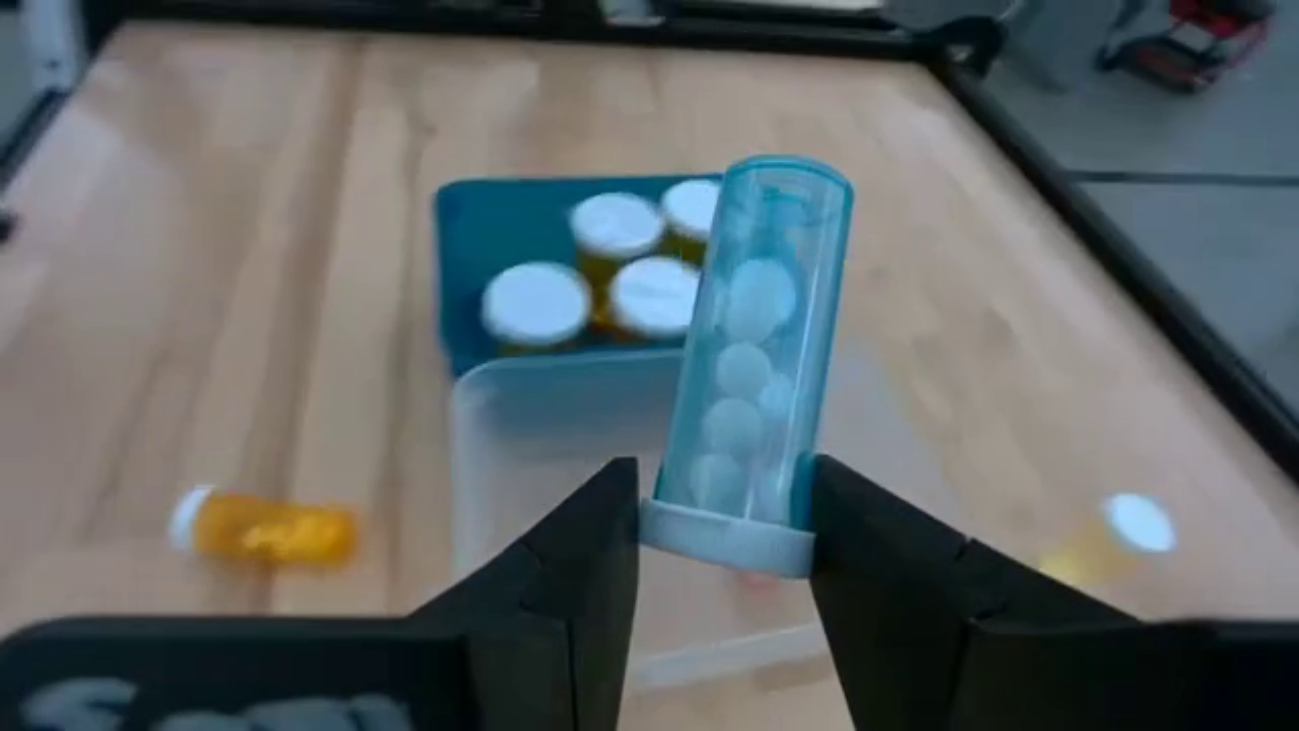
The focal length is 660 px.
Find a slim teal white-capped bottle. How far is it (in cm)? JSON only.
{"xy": [723, 516], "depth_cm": 9.0}
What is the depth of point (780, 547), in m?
0.090
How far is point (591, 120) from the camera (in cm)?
51.7
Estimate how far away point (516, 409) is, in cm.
29.4
